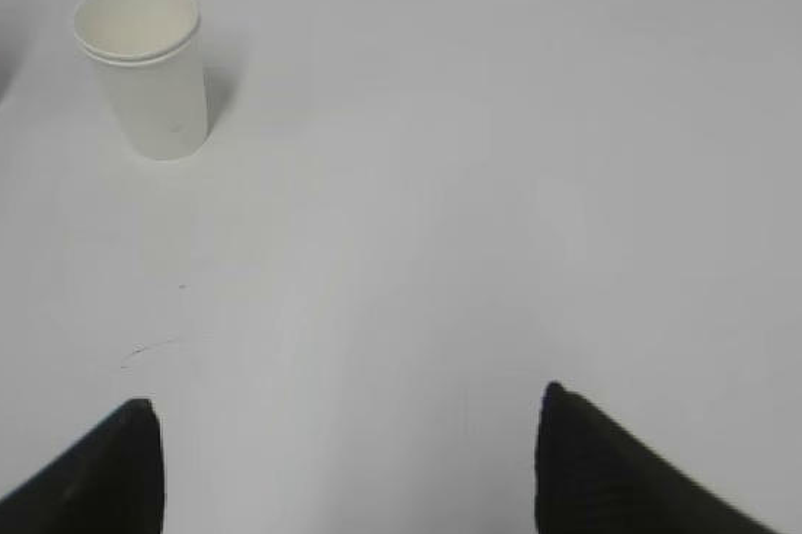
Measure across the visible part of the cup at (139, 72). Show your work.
True size ≈ 6.2 cm
Edge pixels: (103, 91), (198, 44)
Size in pixels = √((198 - 103)² + (91 - 44)²) = 106 px
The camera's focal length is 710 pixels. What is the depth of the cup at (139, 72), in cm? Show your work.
Distance = focal length · true size / size in pixels = 710 · 6.2 / 106 = 41.5 cm
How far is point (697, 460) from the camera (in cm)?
35.1
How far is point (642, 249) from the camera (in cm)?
42.2
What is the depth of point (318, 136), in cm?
47.4
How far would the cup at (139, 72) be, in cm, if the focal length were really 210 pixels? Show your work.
Distance = focal length · true size / size in pixels = 210 · 6.2 / 106 = 12.3 cm
